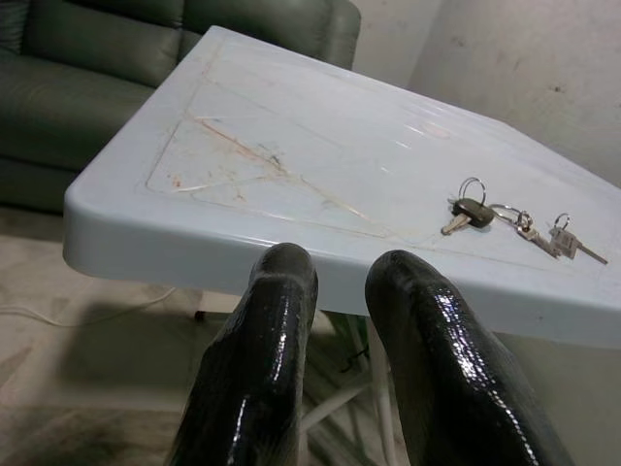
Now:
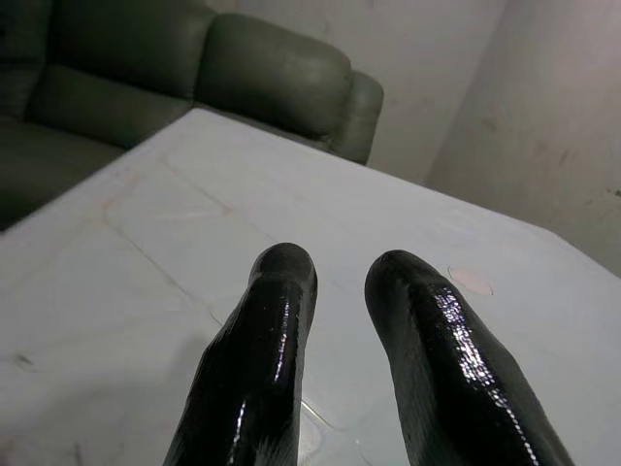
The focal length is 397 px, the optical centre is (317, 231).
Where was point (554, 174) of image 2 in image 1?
[509, 80]
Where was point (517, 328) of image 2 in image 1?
[466, 154]
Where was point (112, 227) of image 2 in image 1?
[210, 83]
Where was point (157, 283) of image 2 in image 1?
[252, 107]
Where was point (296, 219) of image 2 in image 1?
[314, 94]
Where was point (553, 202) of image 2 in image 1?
[508, 104]
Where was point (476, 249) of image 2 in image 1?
[442, 123]
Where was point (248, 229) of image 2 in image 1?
[287, 94]
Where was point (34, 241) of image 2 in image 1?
[178, 82]
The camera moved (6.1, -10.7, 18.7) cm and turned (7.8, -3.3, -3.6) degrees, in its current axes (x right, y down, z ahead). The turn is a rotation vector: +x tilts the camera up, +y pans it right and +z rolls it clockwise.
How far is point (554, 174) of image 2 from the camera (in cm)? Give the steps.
Same point in image 1: (509, 80)
Lens distortion: small
With the camera's turn undone = (509, 80) rotated by (-7.8, 3.3, 3.6) degrees = (537, 148)
Disparity in y = 148 - 174 = -26 px
Pixels from centre = 148 - 231 = -83 px
Depth = (focal length × move down - pixels from centre × move ahead) / disparity = (397 × (-10.7) - (-83) × 18.7) / (-26) = (-4247.9 - (-1552.1)) / (-26) = -2695.8 / (-26) = 103.7 cm
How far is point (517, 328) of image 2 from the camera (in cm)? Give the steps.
Same point in image 1: (466, 154)
Lens distortion: small
With the camera's turn undone = (466, 154) rotated by (-7.8, 3.3, 3.6) degrees = (493, 218)
Disparity in y = 218 - 328 = -110 px
Pixels from centre = 218 - 231 = -13 px
Depth = (focal length × move down - pixels from centre × move ahead) / disparity = (397 × (-10.7) - (-13) × 18.7) / (-110) = (-4247.9 - (-243.1)) / (-110) = -4004.8 / (-110) = 36.4 cm
